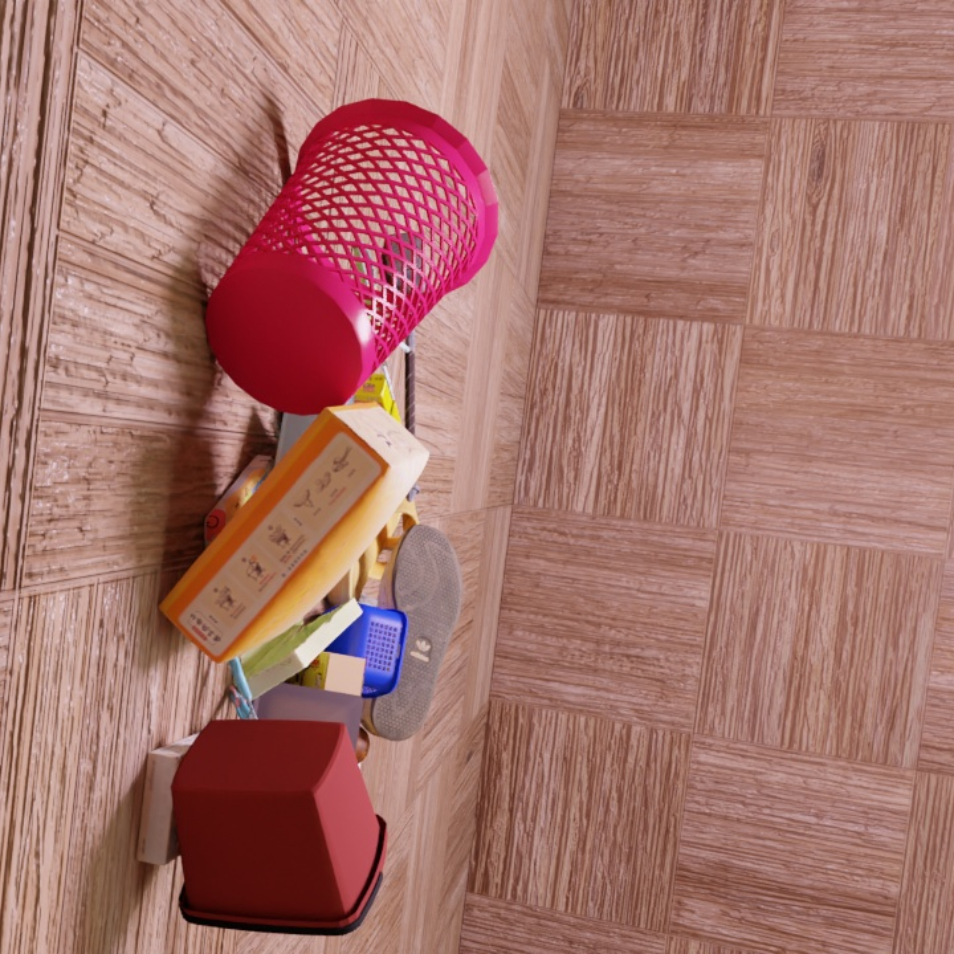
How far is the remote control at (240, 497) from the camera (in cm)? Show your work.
Edges: (271, 456), (203, 535)
Actual span across the view ≈ 8.5 cm
Span in the image = √((271 - 203)² + (535 - 456)²) = 104 px
Focal length ≈ 1220 px
Distance from the camera = focal length · actual span / span in the image = 1220 · 8.5 / 104 = 99.7 cm
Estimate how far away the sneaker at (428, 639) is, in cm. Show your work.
Edges: (438, 529), (396, 741)
Actual span across the view ≈ 24.2 cm
Span in the image = √((438 - 396)² + (741 - 529)²) = 216 px
Distance from the camera = focal length · actual span / span in the image = 1220 · 24.2 / 216 = 136.7 cm
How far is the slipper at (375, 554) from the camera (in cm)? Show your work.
Edges: (414, 502), (327, 609)
Actual span across the view ≈ 16.2 cm
Span in the image = √((414 - 327)² + (609 - 502)²) = 138 px
Distance from the camera = focal length · actual span / span in the image = 1220 · 16.2 / 138 = 143.2 cm
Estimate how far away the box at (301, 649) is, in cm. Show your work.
Edges: (247, 678), (363, 608)
Actual span across the view ≈ 12.6 cm
Span in the image = √((363 - 247)² + (678 - 608)²) = 135 px
Distance from the camera = focal length · actual span / span in the image = 1220 · 12.6 / 135 = 113.9 cm
